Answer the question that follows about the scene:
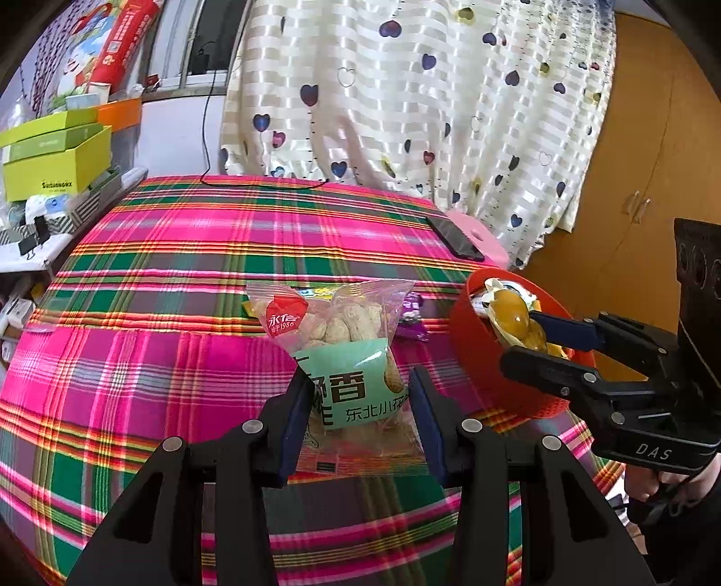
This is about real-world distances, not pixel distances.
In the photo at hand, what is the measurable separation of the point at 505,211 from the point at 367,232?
0.70 meters

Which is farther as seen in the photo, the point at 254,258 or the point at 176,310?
the point at 254,258

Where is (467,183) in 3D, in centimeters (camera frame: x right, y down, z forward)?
(36.4, -39.9, 81.9)

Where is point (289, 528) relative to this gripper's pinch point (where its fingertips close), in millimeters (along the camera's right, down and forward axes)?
(-45, 111, 0)

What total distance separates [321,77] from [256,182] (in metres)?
0.31

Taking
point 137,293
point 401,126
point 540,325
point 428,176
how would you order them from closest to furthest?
point 540,325 < point 137,293 < point 401,126 < point 428,176

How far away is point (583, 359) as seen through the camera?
0.28 m

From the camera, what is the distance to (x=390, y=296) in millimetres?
127

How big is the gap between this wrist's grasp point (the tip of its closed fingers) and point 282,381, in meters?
0.11

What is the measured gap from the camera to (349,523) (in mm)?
143

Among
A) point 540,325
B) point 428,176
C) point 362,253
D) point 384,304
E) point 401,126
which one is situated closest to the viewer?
point 384,304

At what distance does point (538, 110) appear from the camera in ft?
2.02

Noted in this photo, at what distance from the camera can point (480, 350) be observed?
253 mm

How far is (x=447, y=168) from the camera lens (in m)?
0.79

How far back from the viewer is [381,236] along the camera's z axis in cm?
46.4

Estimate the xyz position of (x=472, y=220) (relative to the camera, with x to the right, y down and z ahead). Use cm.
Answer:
(37.8, -27.5, 84.2)

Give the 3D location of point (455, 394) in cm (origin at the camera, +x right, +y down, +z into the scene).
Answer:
(9.5, 8.9, 25.0)

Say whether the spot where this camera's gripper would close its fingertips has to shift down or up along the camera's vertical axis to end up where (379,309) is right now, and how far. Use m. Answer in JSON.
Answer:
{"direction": "up", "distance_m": 0.032}

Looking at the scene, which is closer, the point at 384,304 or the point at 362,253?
the point at 384,304

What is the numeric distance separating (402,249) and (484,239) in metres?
0.46

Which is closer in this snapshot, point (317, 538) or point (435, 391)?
point (435, 391)

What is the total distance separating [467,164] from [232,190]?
2.289 ft

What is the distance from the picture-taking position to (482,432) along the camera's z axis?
0.07 m

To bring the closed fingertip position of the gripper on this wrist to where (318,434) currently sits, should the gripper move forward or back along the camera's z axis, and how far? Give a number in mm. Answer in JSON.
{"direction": "back", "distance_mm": 25}

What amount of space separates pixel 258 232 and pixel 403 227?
0.914 feet

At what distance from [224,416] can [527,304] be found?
0.34 metres

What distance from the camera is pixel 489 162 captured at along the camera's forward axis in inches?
29.68
